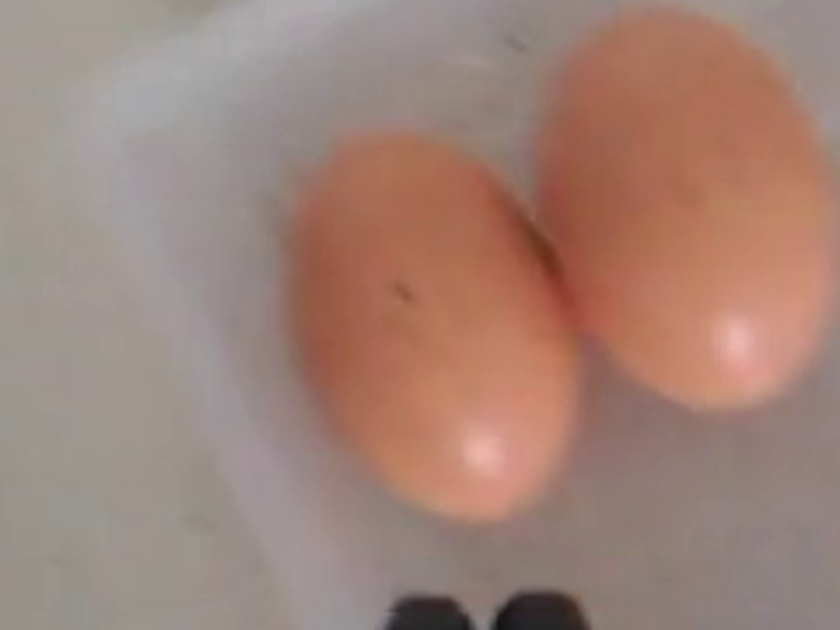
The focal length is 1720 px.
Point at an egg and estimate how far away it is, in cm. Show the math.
Location: (691, 201)
Endpoints: (616, 22), (765, 395)
Size in pixels = sqrt((765 - 616)^2 + (395 - 22)^2) = 402 px
True size: about 5.8 cm
Depth = focal length * true size / size in pixels = 1720 * 5.8 / 402 = 24.8 cm
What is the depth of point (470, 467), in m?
0.246
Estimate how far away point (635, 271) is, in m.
0.242
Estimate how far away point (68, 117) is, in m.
0.287
